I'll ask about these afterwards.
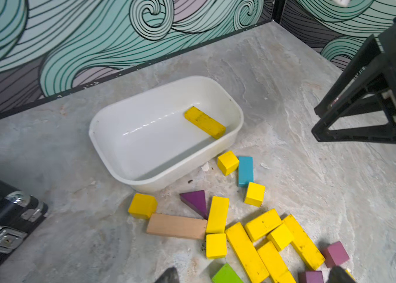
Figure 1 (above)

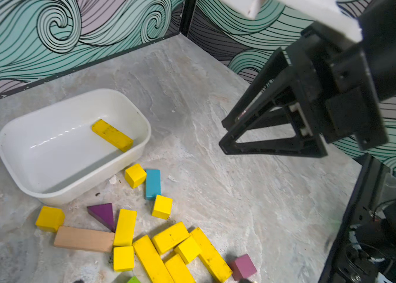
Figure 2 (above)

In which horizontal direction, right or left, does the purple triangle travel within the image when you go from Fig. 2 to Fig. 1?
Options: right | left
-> right
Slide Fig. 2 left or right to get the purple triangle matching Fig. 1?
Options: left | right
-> right
